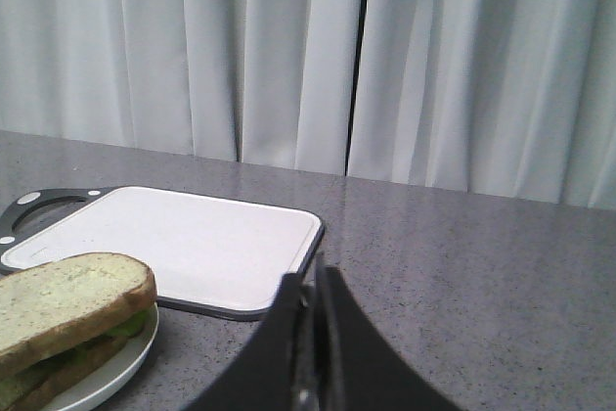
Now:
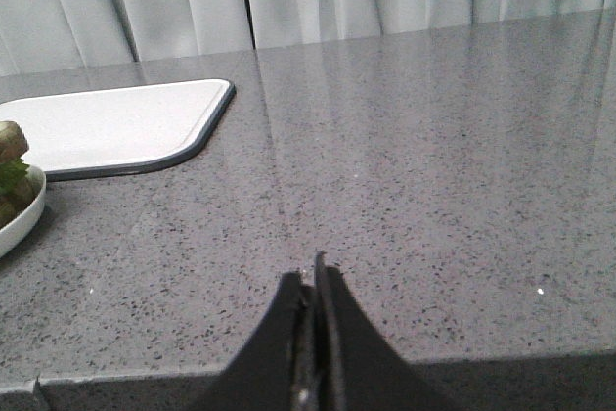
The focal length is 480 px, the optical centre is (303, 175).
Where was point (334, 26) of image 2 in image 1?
[424, 173]
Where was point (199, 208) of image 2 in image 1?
hidden
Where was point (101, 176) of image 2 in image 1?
[199, 313]
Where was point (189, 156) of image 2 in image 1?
hidden
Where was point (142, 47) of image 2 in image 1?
[247, 150]
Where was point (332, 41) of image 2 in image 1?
[419, 187]
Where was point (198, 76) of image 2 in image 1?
[291, 199]
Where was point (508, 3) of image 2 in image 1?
[601, 193]
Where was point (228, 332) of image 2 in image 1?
out of view
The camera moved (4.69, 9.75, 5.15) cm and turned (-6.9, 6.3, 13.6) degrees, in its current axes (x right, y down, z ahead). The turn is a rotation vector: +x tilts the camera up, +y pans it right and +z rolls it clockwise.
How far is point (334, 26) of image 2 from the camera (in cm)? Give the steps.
In image 1: (424, 173)
Lens distortion: small
With the camera's turn undone = (424, 173) rotated by (6.9, -6.3, -13.6) degrees = (360, 94)
Disparity in y = 94 - 26 = 68 px
Pixels from centre = 94 - 175 = -81 px
Depth = (focal length × move down - pixels from centre × move ahead) / disparity = (480 × 9.75 - (-81) × 5.15) / 68 = (4680 - (-417.15)) / 68 = 5097.15 / 68 = 75.0 cm
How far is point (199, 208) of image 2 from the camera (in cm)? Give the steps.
In image 1: hidden, so can't triangulate
Estimated depth ≈ 33.0 cm
